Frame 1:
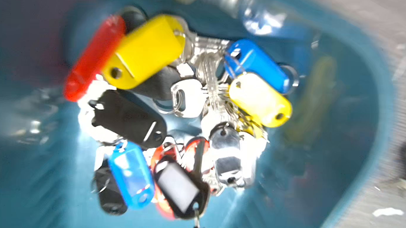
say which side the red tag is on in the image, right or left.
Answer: left
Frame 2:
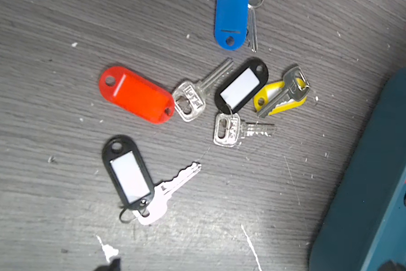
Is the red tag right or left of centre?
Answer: left
